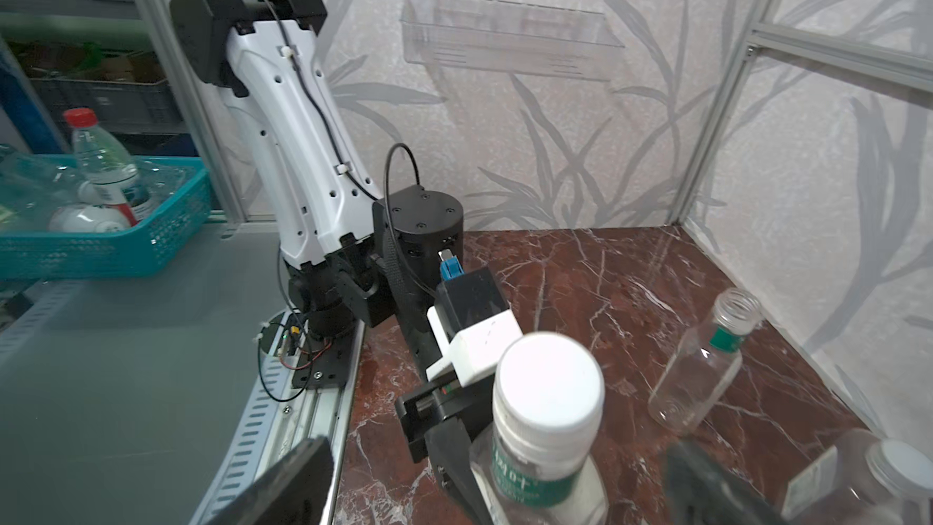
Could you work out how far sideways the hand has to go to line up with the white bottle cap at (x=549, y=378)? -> 0.7 in right
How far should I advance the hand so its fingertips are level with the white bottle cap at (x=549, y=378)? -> 1.3 in
